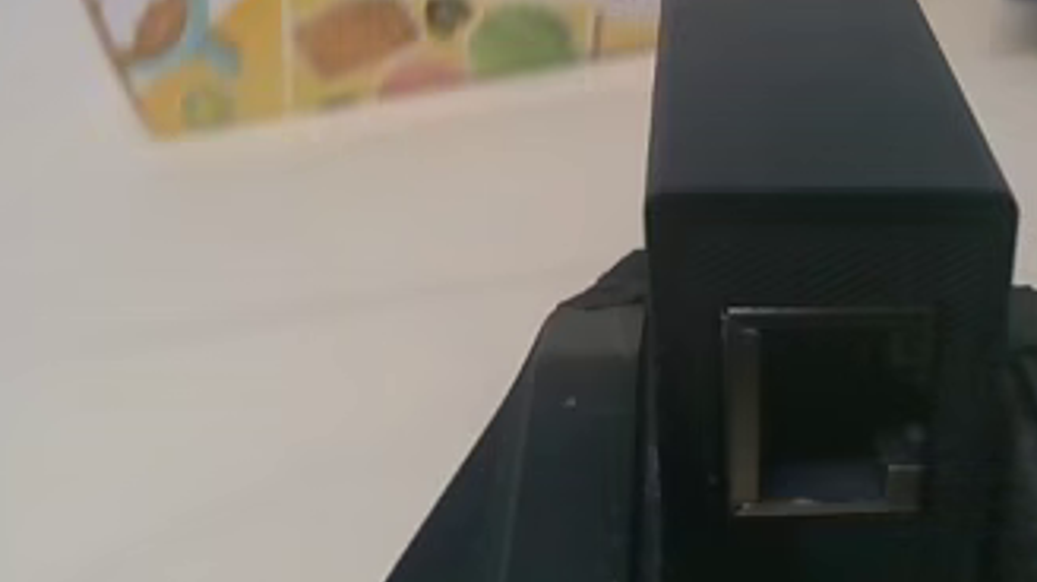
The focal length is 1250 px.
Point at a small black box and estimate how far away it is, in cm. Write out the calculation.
Location: (829, 210)
Opposite edges: (656, 423), (1000, 423)
Size in the image = 1000 - 656 = 344 px
Actual size ≈ 2.0 cm
Depth = focal length × actual size / size in the image = 1250 × 2.0 / 344 = 7.3 cm
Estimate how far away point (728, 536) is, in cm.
7.2
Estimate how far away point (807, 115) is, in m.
0.078
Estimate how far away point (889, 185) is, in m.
0.068
